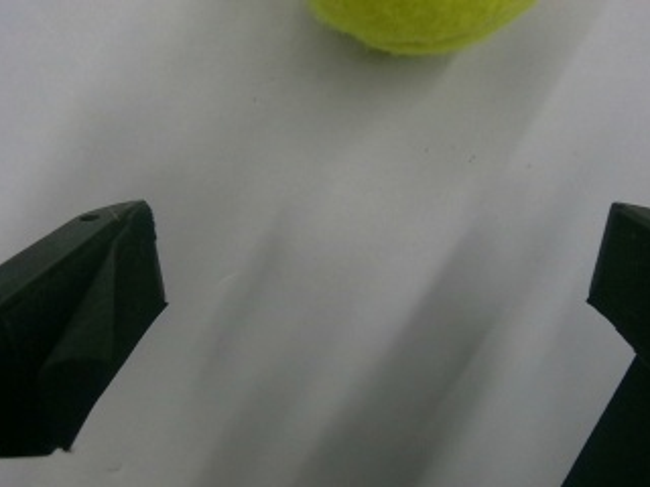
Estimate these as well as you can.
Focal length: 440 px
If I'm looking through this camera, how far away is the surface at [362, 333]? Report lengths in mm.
About 124 mm
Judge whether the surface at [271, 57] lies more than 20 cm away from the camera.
No
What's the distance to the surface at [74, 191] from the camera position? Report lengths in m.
About 0.127 m
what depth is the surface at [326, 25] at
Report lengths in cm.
About 12.4 cm
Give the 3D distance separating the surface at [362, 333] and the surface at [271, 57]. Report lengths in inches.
About 3.2 in
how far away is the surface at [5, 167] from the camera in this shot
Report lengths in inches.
About 5.0 in
